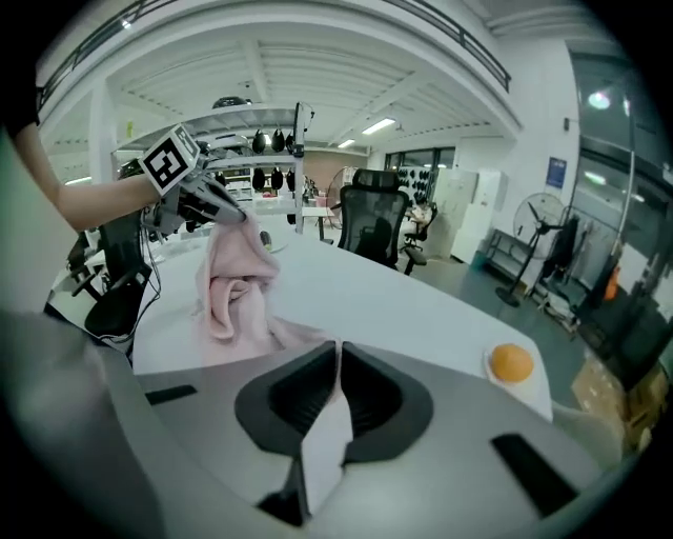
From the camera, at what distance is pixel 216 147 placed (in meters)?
0.872

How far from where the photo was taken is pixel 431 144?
313.9 centimetres

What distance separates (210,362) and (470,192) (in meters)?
3.544

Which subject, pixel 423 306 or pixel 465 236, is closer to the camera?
pixel 423 306

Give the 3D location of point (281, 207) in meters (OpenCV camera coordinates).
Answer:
(-0.495, -0.511, 1.299)

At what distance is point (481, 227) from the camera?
2045 millimetres

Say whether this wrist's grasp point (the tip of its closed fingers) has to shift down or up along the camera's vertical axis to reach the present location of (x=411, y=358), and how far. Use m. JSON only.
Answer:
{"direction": "down", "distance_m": 0.112}

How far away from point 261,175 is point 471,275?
3.201m

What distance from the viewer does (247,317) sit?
11.38 inches

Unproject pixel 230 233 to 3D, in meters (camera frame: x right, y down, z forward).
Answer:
(-0.205, -0.063, 0.267)

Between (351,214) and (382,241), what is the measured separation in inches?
12.41

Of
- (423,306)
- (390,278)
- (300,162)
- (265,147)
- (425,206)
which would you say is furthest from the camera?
(425,206)

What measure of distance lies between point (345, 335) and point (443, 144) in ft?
15.455

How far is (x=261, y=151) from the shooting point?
1.361 meters

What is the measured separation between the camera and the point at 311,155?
197.53 inches

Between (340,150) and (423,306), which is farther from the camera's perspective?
(340,150)

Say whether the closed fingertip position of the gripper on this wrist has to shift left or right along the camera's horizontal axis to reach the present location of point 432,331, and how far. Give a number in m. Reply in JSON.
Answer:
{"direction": "right", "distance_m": 0.211}

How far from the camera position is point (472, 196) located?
2.160m

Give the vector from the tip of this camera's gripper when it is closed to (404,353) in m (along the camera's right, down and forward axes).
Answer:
(0.128, 0.105, 0.149)

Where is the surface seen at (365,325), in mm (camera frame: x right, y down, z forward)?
(56, 121, 310)

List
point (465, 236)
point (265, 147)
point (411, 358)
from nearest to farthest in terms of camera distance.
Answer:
point (411, 358) → point (265, 147) → point (465, 236)

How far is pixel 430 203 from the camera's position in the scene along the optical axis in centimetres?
278.2

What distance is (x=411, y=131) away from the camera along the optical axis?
3.216m

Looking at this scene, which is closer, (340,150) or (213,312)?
(213,312)

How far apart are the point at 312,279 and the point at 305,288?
0.047 metres

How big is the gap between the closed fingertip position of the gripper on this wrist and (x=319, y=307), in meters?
0.245

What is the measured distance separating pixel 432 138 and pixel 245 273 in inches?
196.29
